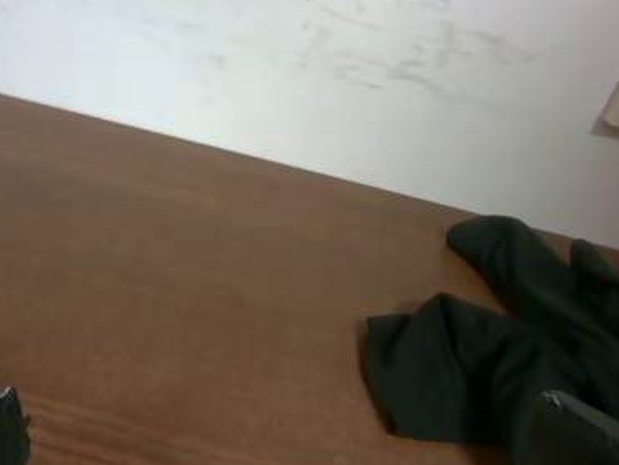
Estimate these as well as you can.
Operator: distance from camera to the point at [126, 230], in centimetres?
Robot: 43.2 centimetres.
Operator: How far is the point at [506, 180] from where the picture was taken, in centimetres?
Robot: 64.0 centimetres.
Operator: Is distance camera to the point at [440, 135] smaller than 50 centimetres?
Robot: No.
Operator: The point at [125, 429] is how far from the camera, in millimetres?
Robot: 280 millimetres.
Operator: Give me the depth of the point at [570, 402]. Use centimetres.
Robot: 8.9 centimetres.
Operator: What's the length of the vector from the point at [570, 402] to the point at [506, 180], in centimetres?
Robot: 58.9 centimetres.
